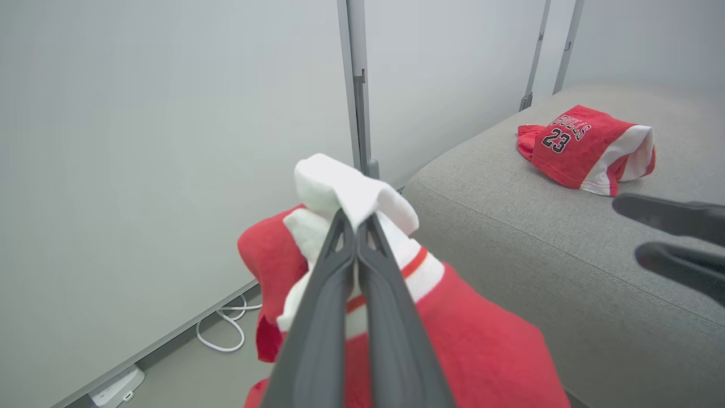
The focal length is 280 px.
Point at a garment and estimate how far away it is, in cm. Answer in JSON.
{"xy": [592, 149], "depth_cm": 38.8}
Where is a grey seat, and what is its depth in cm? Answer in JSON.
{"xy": [532, 237], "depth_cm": 39.3}
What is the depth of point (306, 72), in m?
0.600
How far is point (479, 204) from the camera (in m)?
0.460
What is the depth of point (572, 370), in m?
0.379
